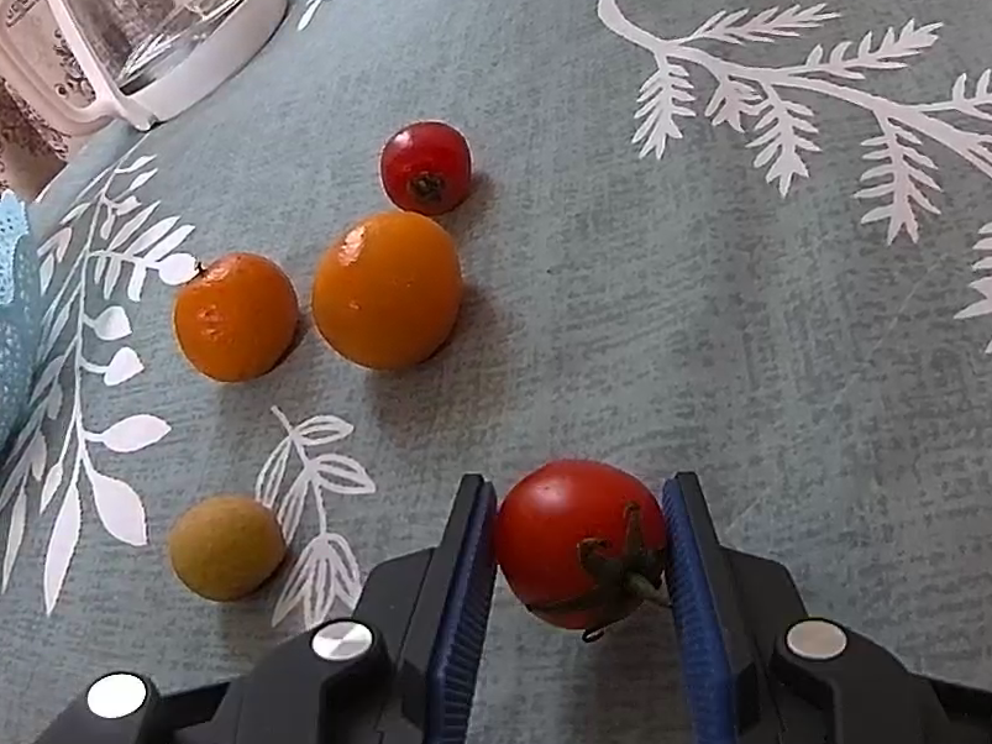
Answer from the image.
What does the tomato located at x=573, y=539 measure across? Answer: Just about 2.7 centimetres.
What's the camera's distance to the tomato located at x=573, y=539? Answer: The tomato located at x=573, y=539 sits about 10.8 centimetres away.
